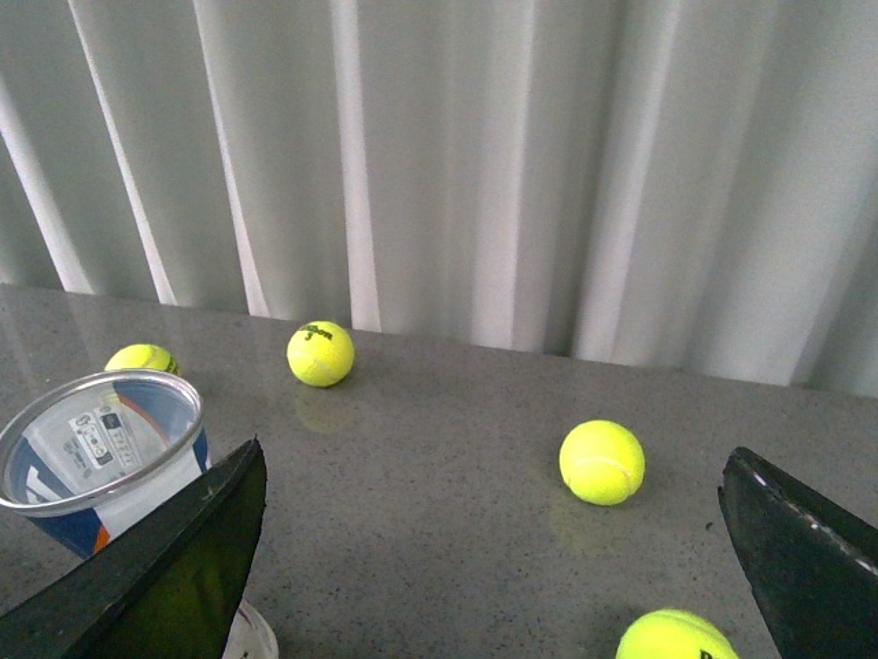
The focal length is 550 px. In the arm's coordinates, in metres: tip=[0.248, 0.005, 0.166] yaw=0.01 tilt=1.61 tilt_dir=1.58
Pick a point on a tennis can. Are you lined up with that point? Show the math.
Tennis can: at (103, 461)
Spot straight below the gripper: below the picture
Error right in the picture ≈ -0.162 m
Error up in the picture ≈ 0.112 m
Picture right, in the arm's axes = (cos(yaw), sin(yaw)) = (cos(0.01), sin(0.01)) = (1.000, 0.010)
Picture up, in the arm's axes = (-sin(yaw), cos(yaw)) = (-0.010, 1.000)
Move = error right * picture right + error up * picture up = -0.162 * (1.000, 0.010) + 0.112 * (-0.010, 1.000) = (-0.163, 0.110) m
Goal = tip + move = (0.248, 0.005) + (-0.163, 0.110) = (0.085, 0.115) m
Distance to move = sqrt((-0.163)^2 + 0.110^2) = 0.197 m
Lined up (within 0.02 m)? 0.197 >= 0.02, so no
